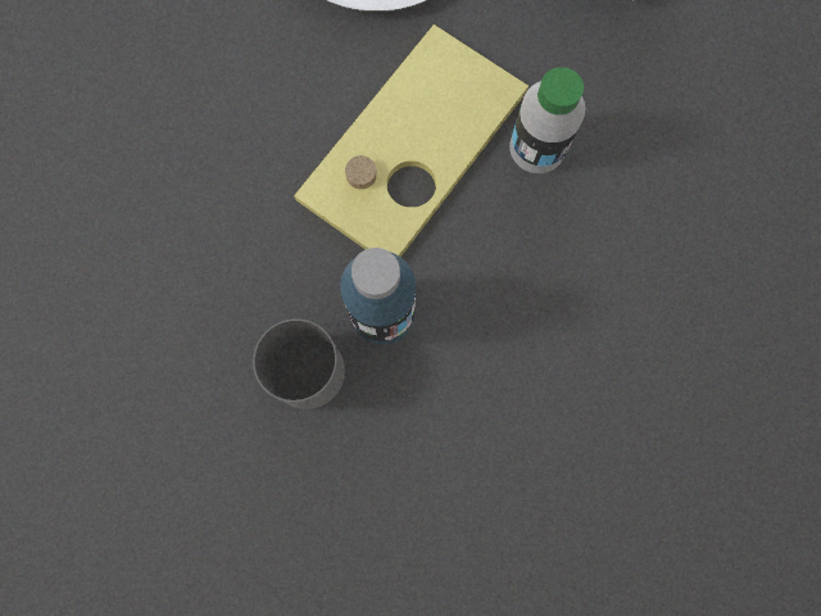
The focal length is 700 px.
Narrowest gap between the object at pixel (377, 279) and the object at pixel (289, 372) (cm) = 2.0 centimetres
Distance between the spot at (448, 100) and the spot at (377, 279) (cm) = 22.1 centimetres
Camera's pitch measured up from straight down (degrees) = 13°
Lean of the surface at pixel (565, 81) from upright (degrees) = 90°
